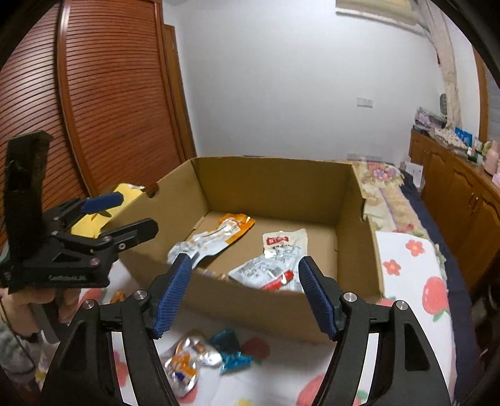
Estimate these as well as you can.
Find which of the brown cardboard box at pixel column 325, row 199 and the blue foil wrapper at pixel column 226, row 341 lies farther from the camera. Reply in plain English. Given the brown cardboard box at pixel column 325, row 199 and the blue foil wrapper at pixel column 226, row 341, the farther one from the lens is the brown cardboard box.
